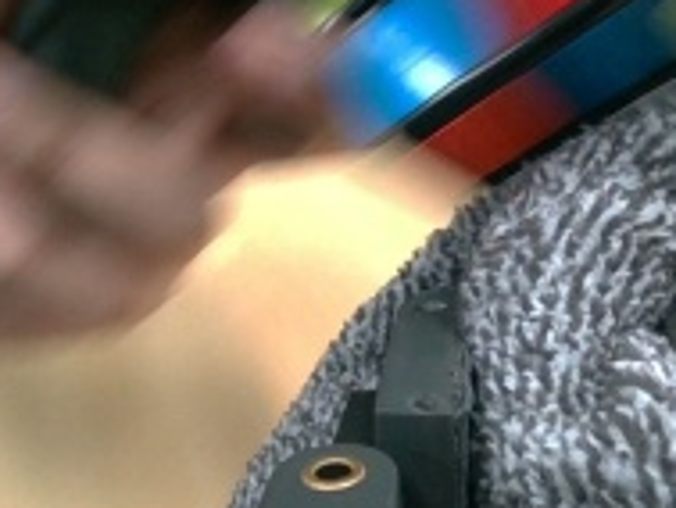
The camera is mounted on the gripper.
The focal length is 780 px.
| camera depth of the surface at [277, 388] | 27.1 centimeters |
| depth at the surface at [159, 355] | 28.7 centimeters |
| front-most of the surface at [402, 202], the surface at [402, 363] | the surface at [402, 363] |
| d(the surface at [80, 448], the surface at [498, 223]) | 19.7 centimeters |
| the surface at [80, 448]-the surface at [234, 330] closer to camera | the surface at [80, 448] |
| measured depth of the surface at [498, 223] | 9.0 centimeters |
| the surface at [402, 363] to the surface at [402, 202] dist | 30.8 centimeters |
